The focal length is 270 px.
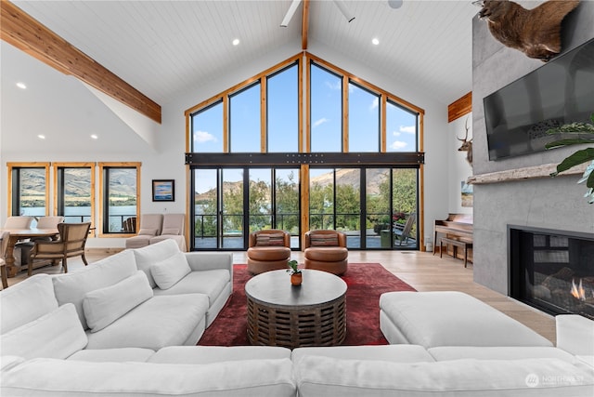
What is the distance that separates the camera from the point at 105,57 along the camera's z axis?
4.56m

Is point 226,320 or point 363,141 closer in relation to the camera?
point 226,320

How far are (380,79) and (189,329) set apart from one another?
22.5 feet

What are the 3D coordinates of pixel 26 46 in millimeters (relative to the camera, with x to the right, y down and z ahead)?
(-3487, -1962, 3514)

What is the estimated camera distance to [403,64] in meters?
6.11

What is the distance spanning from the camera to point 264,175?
22.7 feet

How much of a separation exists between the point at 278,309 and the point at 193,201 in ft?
17.4

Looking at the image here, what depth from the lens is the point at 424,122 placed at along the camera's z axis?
22.4ft

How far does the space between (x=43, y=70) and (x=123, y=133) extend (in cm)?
178

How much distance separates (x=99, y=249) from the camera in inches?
264

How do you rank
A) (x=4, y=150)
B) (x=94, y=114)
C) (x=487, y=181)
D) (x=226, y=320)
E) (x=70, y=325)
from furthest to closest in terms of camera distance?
1. (x=4, y=150)
2. (x=94, y=114)
3. (x=487, y=181)
4. (x=226, y=320)
5. (x=70, y=325)

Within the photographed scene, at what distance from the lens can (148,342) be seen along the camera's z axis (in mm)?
1722

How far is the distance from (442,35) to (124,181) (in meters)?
7.64

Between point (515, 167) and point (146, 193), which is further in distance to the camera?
point (146, 193)

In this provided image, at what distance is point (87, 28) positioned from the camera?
12.8 feet

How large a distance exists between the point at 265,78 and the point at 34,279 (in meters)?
6.40

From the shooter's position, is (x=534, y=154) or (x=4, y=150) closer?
(x=534, y=154)

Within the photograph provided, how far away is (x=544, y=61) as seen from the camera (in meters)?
2.91

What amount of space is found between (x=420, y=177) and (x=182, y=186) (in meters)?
5.96

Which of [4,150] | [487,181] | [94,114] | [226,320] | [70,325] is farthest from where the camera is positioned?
[4,150]

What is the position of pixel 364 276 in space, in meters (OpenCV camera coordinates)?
(1.12, 1.30, 4.54)

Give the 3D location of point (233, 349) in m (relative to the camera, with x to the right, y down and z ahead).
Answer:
(-0.37, 0.89, 1.61)

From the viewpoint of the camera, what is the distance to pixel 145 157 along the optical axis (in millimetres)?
6781
